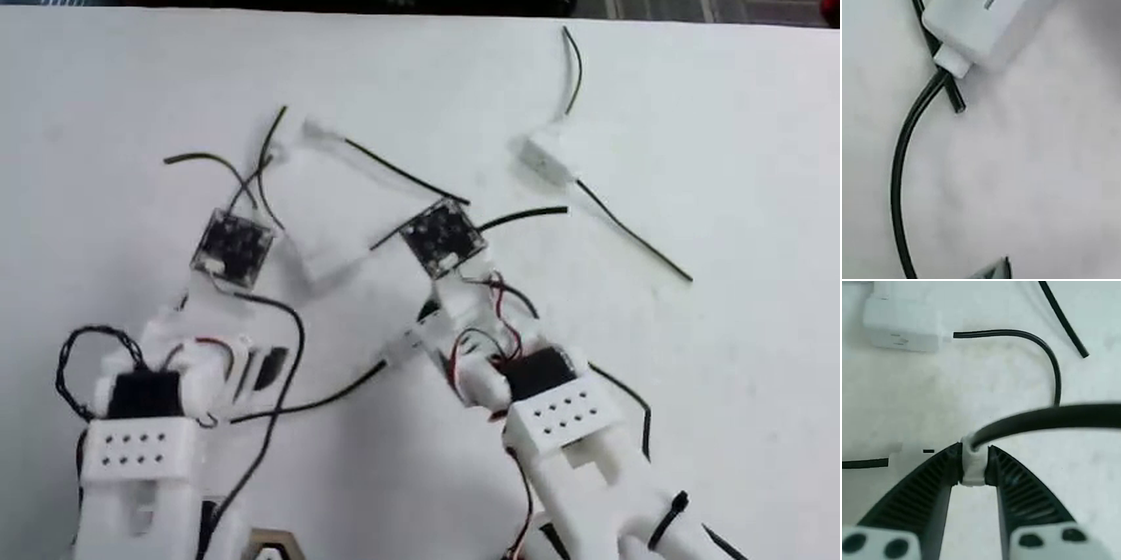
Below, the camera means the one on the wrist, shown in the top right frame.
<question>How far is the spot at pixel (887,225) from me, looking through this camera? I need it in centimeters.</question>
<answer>19.0 cm</answer>
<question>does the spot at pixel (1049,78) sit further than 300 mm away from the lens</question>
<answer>no</answer>
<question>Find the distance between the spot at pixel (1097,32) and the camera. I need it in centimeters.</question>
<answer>17.7 cm</answer>
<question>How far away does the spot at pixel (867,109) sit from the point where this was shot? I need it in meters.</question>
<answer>0.200 m</answer>
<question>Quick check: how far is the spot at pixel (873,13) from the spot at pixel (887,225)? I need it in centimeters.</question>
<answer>7.7 cm</answer>
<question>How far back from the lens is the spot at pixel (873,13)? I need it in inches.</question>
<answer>8.1 in</answer>
